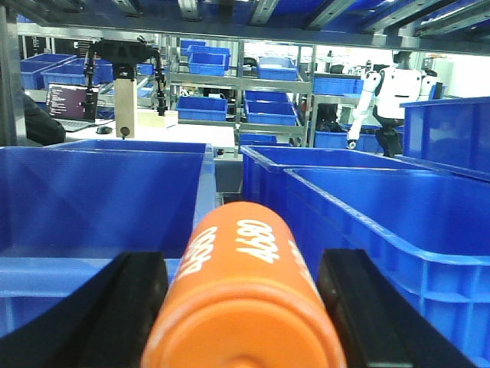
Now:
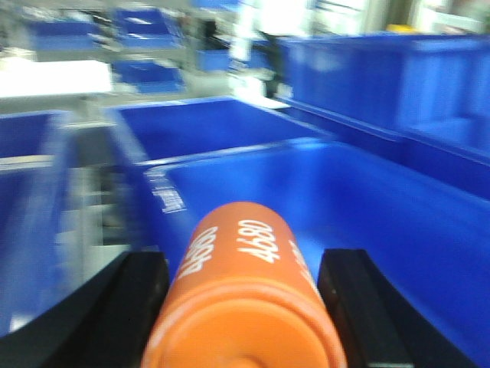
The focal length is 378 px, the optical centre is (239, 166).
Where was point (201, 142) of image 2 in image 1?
hidden
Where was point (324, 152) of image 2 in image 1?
[441, 183]
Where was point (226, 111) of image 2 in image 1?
[344, 161]
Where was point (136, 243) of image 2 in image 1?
hidden
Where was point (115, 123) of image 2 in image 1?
[251, 154]
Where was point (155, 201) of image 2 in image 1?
[286, 187]
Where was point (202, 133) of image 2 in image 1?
hidden
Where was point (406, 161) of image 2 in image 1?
out of view
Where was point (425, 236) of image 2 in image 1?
out of view
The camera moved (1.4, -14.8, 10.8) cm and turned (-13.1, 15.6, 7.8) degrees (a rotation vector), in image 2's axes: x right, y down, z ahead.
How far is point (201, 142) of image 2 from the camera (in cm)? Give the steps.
Same point in image 1: hidden, so can't triangulate
Depth: about 101.4 cm
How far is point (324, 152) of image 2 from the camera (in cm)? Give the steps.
Same point in image 1: (441, 183)
Lens distortion: small
Corrected for the turn = (441, 183) rotated by (13.1, -15.6, -7.8) degrees = (321, 79)
Disparity in y = 79 - 152 = -73 px
Pixels from centre = 79 - 166 = -87 px
Depth = (focal length * move down - pixels from centre * move ahead) / disparity = (378 * (-14.8) - (-87) * 10.8) / (-73) = (-5594.4 - (-939.6)) / (-73) = -4654.8 / (-73) = 63.8 cm
